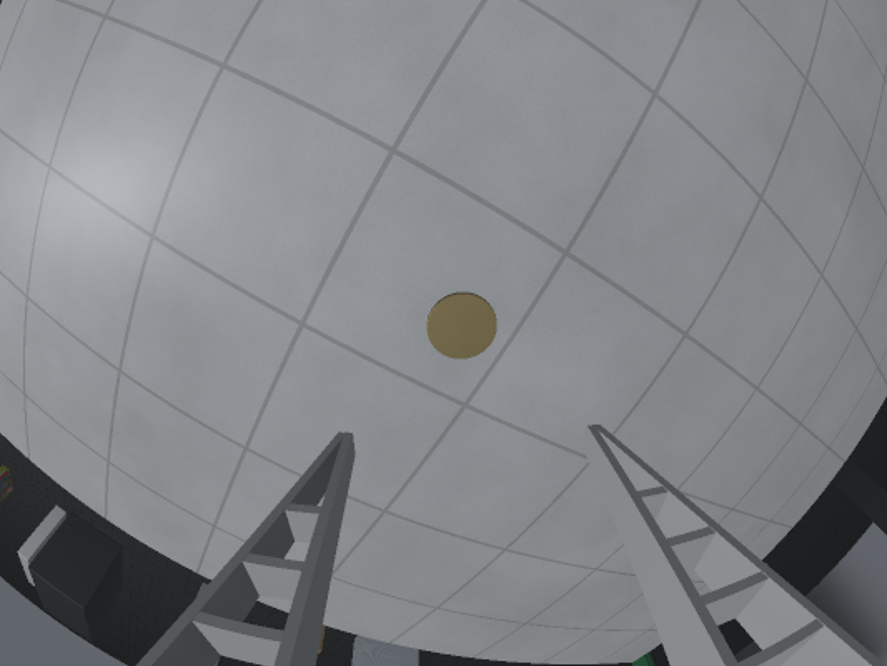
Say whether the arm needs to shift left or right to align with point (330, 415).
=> left
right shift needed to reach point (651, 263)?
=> yes
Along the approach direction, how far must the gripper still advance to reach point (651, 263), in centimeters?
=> approx. 4.2 centimeters
